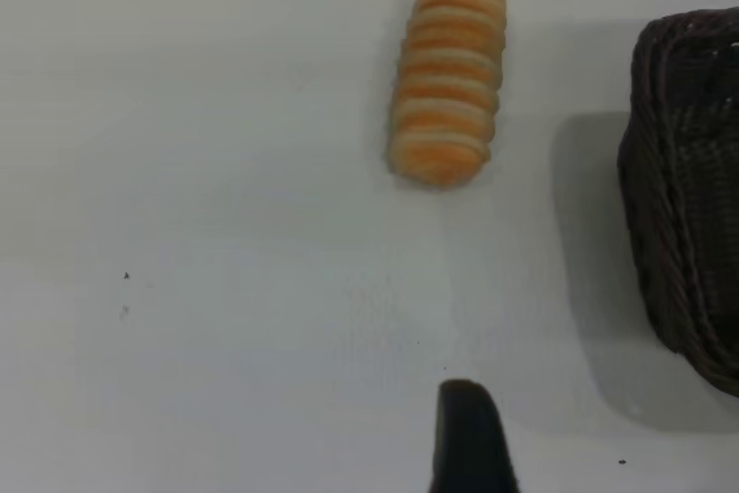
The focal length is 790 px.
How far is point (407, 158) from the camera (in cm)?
47.2
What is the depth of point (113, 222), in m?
0.478
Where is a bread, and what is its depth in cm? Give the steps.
Position in the image: (447, 75)
Edges: (396, 70), (499, 86)
Size in pixels = sqrt((499 - 396)^2 + (86 - 70)^2) = 104 px
Physical size ≈ 6.4 cm
Distance = focal length * physical size / size in pixels = 790 * 6.4 / 104 = 48.6 cm
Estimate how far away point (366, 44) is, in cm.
52.8
